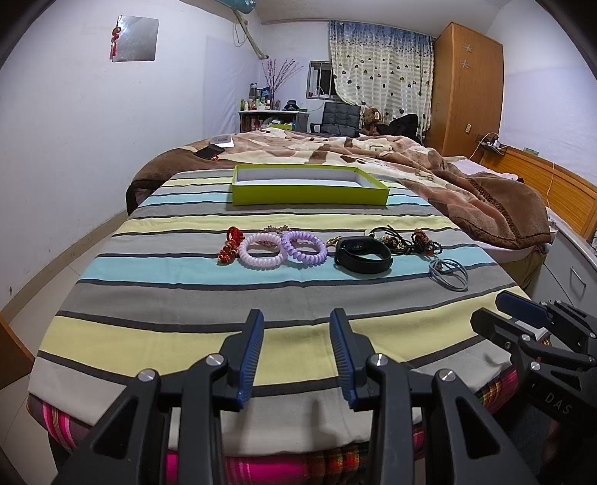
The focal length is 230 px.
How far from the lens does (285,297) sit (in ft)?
0.65

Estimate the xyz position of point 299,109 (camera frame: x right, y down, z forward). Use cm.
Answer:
(1.3, -161.5, 249.9)

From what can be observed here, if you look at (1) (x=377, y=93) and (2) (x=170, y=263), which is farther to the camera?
(1) (x=377, y=93)

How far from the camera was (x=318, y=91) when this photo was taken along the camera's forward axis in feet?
8.18

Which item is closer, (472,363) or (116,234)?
(472,363)

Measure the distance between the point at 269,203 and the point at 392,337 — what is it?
27.7cm

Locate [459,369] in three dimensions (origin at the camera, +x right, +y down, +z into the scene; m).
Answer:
(0.130, 0.099, 0.133)

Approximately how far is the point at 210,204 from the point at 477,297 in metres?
0.40

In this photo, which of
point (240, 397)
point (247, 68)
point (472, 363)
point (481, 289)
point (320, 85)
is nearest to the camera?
point (240, 397)

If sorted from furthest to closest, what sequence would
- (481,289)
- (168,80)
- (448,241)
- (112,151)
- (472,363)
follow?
(168,80) > (112,151) > (448,241) > (481,289) > (472,363)

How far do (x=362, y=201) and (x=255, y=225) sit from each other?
203mm

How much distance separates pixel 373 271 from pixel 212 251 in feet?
0.58

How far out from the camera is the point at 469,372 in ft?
0.42

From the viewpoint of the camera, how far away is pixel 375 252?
0.888ft

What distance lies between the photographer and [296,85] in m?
2.48

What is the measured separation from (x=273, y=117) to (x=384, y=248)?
8.961 ft

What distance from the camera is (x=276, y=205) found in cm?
36.7

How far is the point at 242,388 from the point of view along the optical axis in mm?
66

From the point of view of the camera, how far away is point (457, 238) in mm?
326

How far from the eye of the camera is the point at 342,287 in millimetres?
213

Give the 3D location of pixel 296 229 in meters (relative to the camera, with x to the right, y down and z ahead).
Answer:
(-0.003, -0.017, 0.305)

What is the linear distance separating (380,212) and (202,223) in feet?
0.94
